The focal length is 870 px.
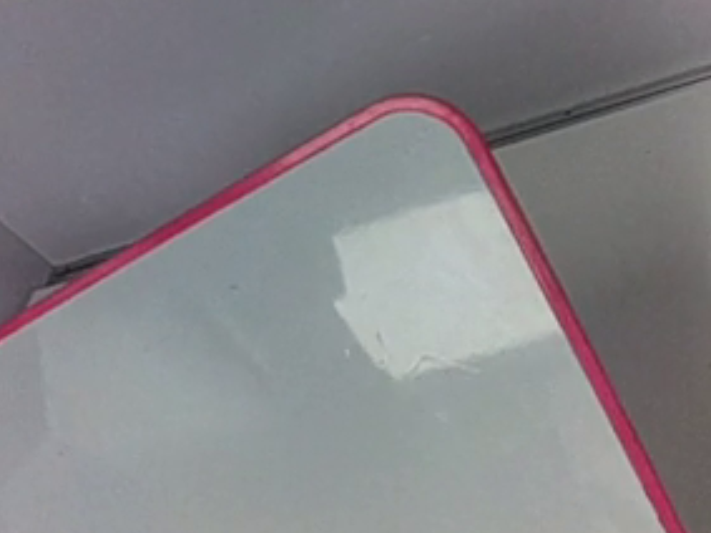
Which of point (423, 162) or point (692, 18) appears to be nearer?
point (423, 162)

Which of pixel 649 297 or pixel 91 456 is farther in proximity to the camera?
pixel 649 297

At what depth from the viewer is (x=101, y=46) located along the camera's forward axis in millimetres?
721

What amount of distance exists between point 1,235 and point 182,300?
80.7 cm

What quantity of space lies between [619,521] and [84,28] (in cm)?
61.5

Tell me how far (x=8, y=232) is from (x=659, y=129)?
796 mm

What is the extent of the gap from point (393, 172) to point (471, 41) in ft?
1.267

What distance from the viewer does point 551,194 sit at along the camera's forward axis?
0.590 meters

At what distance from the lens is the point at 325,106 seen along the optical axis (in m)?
0.722

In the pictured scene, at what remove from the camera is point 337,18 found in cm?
63.9

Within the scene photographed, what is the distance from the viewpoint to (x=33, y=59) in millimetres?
756

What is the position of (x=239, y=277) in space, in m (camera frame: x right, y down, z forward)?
(-0.041, 0.004, 0.302)

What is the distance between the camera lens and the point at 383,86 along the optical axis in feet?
2.251

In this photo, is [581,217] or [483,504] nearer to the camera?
[483,504]

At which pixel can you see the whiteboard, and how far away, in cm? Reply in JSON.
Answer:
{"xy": [260, 466], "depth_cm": 31.8}

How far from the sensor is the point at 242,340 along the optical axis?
30.8cm

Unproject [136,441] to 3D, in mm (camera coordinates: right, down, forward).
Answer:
(-87, 70, 335)

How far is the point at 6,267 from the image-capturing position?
3.345 feet
